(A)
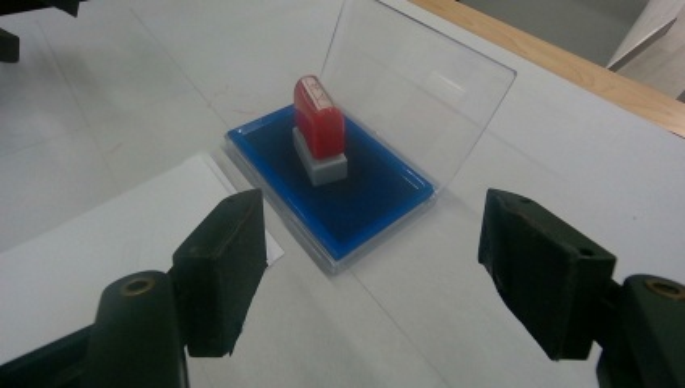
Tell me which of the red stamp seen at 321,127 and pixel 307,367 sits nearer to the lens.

pixel 307,367

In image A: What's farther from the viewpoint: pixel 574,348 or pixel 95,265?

pixel 95,265

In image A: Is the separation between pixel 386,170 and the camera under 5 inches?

no

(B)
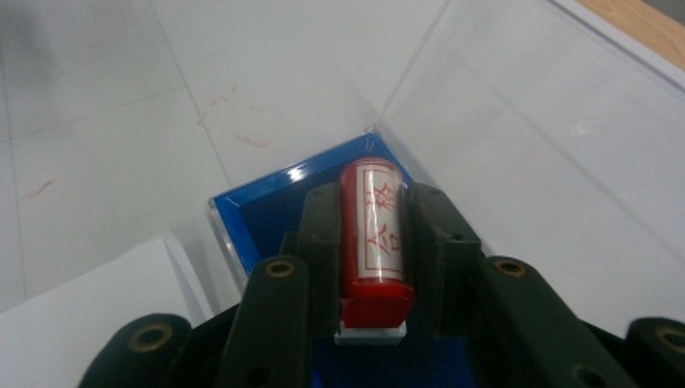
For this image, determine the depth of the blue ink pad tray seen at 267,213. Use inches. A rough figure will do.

6 inches

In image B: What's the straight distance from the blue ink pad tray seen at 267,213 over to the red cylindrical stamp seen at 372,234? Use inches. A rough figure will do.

3 inches

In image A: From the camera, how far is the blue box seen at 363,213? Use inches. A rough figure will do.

8 inches

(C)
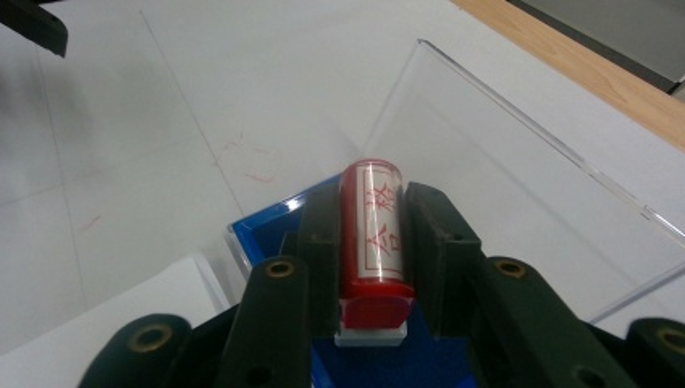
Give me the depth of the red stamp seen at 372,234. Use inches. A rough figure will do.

4 inches

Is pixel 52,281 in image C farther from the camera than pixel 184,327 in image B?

yes

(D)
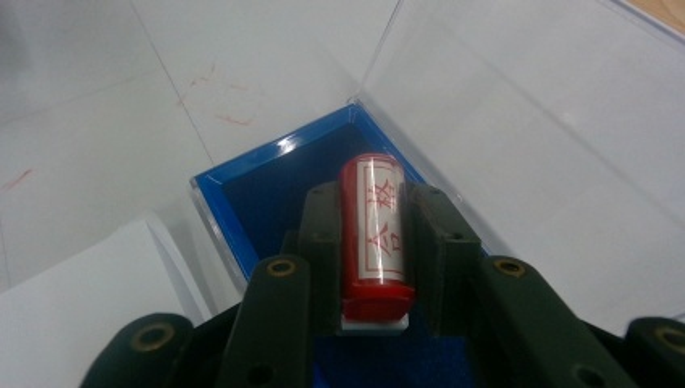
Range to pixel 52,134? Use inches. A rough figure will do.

7 inches

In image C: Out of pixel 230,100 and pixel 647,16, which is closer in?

pixel 230,100

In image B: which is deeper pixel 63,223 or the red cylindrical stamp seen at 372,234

pixel 63,223

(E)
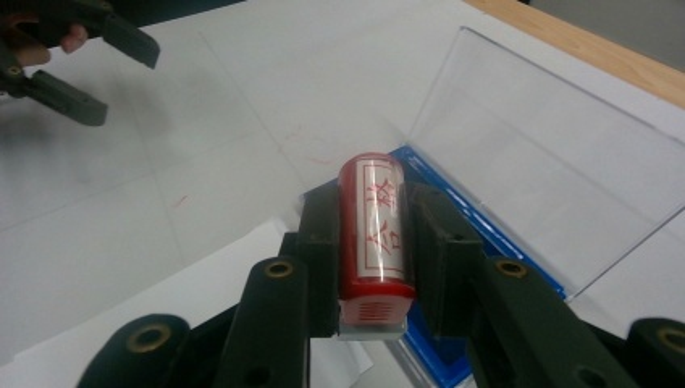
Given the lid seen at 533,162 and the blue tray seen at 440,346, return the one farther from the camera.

the lid

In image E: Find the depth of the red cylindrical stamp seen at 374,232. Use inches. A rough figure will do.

3 inches

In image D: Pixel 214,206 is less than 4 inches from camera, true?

no

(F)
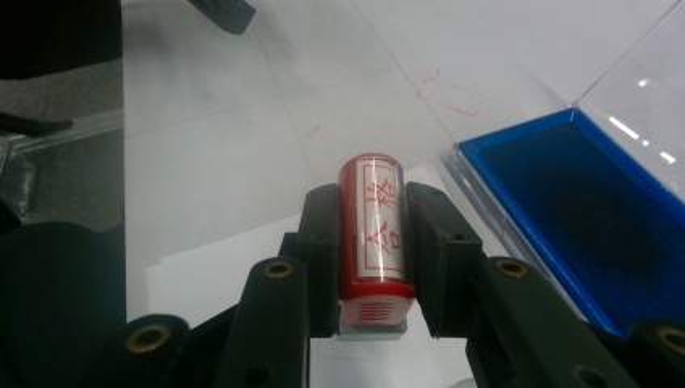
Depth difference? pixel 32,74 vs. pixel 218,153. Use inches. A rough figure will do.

39 inches

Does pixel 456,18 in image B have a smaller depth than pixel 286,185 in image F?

no

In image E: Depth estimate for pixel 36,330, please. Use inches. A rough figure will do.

8 inches

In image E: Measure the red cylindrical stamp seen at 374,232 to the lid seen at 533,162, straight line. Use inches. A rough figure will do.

7 inches

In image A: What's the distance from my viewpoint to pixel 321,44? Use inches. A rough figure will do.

15 inches

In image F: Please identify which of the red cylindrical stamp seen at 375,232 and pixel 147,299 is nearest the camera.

the red cylindrical stamp seen at 375,232

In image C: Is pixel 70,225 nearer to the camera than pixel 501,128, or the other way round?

pixel 501,128

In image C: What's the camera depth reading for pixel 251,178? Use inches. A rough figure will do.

9 inches

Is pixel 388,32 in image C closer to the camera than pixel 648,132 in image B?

no

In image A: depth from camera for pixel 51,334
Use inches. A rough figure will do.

7 inches

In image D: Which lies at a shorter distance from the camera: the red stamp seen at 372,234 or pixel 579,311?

the red stamp seen at 372,234

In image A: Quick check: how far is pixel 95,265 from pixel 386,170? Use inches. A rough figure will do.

7 inches

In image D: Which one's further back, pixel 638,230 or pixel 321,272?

pixel 638,230

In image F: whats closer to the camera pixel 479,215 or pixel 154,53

pixel 479,215

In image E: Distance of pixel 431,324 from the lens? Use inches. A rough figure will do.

3 inches

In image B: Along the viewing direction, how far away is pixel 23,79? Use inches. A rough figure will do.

8 inches

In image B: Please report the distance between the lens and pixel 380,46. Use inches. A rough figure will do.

9 inches

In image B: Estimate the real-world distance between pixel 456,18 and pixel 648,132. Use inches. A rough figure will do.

6 inches

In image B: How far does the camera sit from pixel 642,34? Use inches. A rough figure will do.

11 inches

